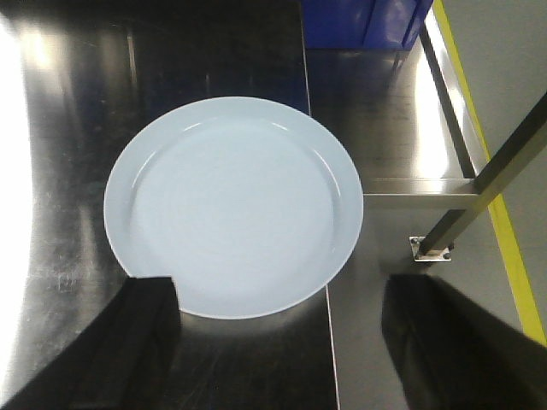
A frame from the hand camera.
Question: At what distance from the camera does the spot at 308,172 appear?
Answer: I'd say 342 millimeters.

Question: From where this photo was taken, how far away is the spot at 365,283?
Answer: Roughly 1161 millimeters.

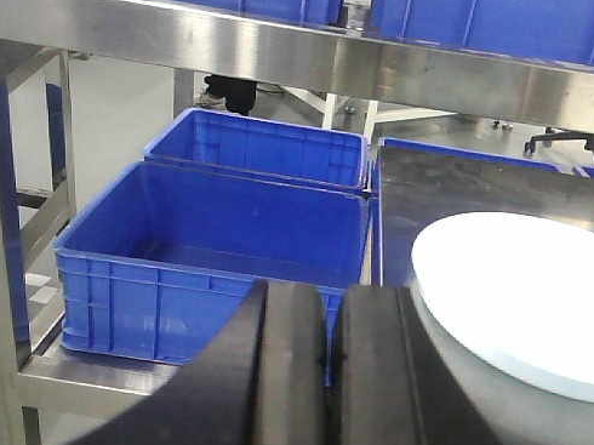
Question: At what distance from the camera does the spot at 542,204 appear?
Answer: I'd say 507 millimeters.

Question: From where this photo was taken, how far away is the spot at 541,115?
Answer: Roughly 601 millimeters.

